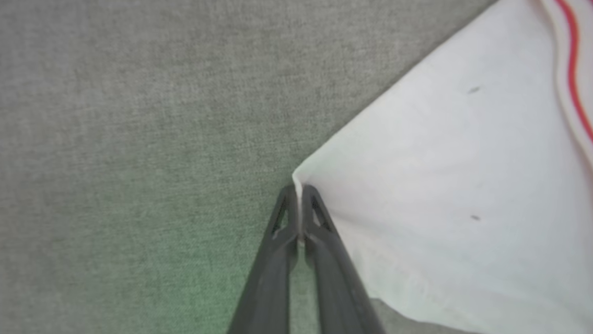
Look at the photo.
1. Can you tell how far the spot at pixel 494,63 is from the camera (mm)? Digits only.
98
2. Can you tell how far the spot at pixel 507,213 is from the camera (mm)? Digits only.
108
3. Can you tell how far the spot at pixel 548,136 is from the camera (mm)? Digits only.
104
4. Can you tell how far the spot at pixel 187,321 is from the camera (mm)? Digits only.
118
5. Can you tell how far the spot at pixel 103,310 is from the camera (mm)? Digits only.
118
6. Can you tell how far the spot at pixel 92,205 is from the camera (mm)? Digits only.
114
